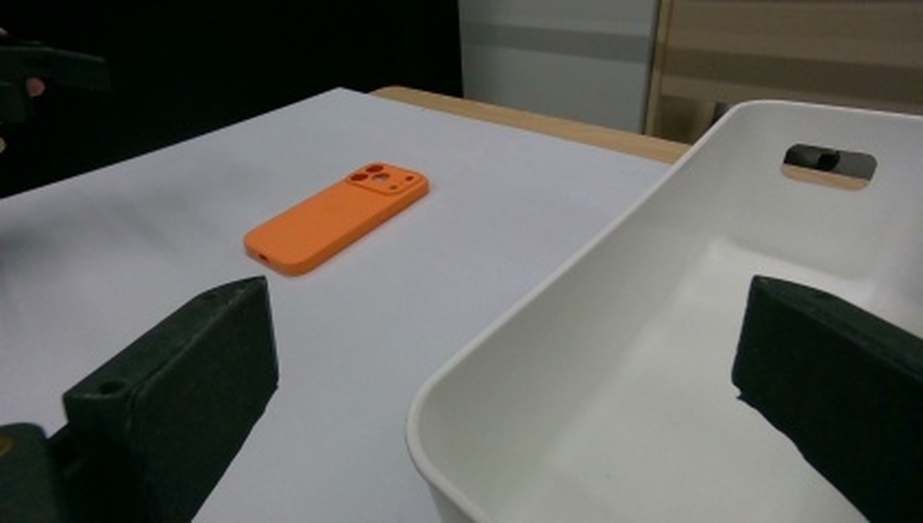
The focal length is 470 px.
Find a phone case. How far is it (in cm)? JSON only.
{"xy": [336, 219], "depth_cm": 37.0}
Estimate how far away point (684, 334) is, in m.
0.249
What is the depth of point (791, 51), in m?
1.133
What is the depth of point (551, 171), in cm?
42.5
